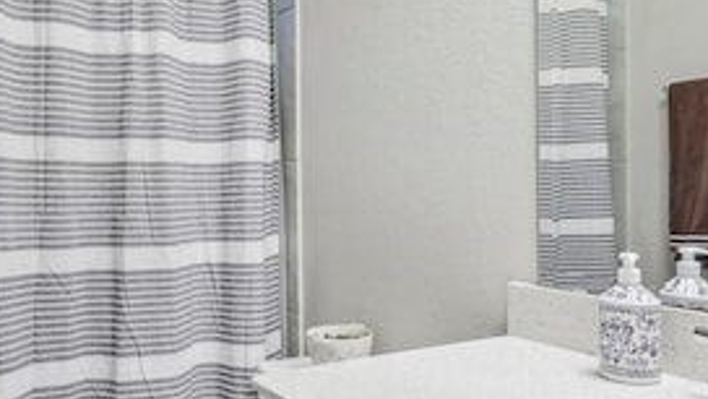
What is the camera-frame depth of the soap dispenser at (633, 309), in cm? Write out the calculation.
Opposite edges: (629, 251), (629, 384)
Physical size parallel to the image plane ≈ 19.4 cm
Size in pixels = 384 - 251 = 133 px
Focal length ≈ 680 px
Depth = focal length * physical size / size in pixels = 680 * 19.4 / 133 = 99.2 cm
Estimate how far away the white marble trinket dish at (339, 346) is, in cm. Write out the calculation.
Opposite edges: (305, 345), (373, 339)
Physical size parallel to the image plane ≈ 16.1 cm
Size in pixels = sqrt((373 - 305)^2 + (345 - 339)^2) = 68 px
Depth = focal length * physical size / size in pixels = 680 * 16.1 / 68 = 161.0 cm
